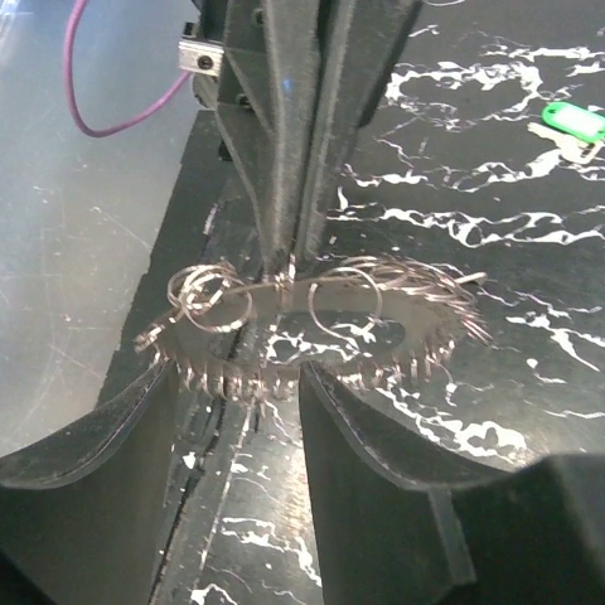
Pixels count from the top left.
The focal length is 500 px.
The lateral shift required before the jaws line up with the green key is 10 in right.
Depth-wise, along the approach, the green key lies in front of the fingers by 11 in.
